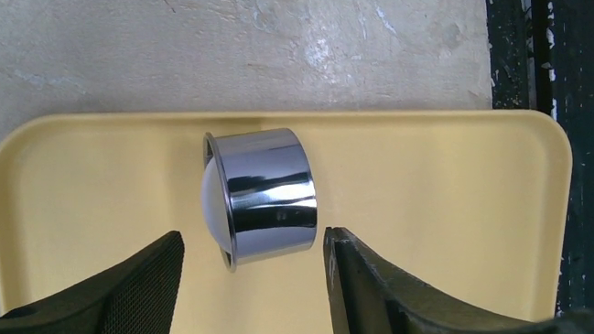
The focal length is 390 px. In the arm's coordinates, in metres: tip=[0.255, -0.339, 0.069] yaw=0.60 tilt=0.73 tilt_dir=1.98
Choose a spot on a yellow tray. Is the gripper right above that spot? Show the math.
Yellow tray: pixel (444, 182)
Where the gripper would land: (253, 246)
Offset right in the image ≈ 0.118 m
Offset up in the image ≈ 0.014 m
Image right, in the arm's axes = (cos(yaw), sin(yaw)) = (cos(0.60), sin(0.60)) = (0.825, 0.565)
Image up, in the arm's axes = (-sin(yaw), cos(yaw)) = (-0.565, 0.825)
Move = offset right × image right + offset up × image up = 0.118 × (0.825, 0.565) + 0.014 × (-0.565, 0.825) = (0.089, 0.078) m
Target = tip + move = (0.255, -0.339) + (0.089, 0.078) = (0.344, -0.261) m
Distance to move = √(0.089² + 0.078²) = 0.118 m
Lined up (within 0.02 m)? 0.118 ≥ 0.02, so no
